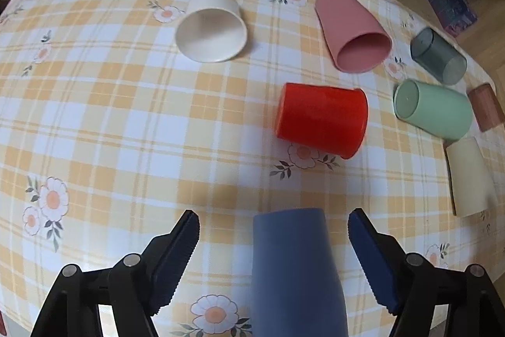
Operator: A helper must lay a rope straight from the camera to one object. Which requires the shortest rope, the mint cup near [441, 111] or the blue cup near [298, 318]?
A: the blue cup
B: the mint cup
Robot: A
Operator: Suppose the photo is turned upside down. Does the red cup near [324, 118] end up nearer the bottom than the blue cup near [298, 318]?
A: no
B: yes
Robot: B
Operator: Hit the mint cup near [441, 111] sideways toward the nearest side edge of the frame. Which way is that, left or right?
A: right
B: left
Robot: A
Operator: Which side edge of the image, left or right, would the mint cup near [441, 111] reach first if pushed sideways along the shortest route out?
A: left
B: right
Robot: B
